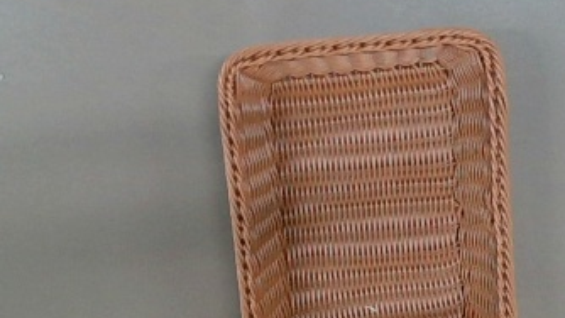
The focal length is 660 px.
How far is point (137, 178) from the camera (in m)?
0.64
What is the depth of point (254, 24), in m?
0.61
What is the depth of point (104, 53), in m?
0.62
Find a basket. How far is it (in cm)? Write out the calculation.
Pixel: (366, 142)
Opposite edges: (234, 235), (508, 211)
Apparent size = sqrt((508 - 234)**2 + (235 - 211)**2) = 275 px
Physical size ~ 24.2 cm
Distance = focal length * physical size / apparent size = 660 * 24.2 / 275 = 58.1 cm
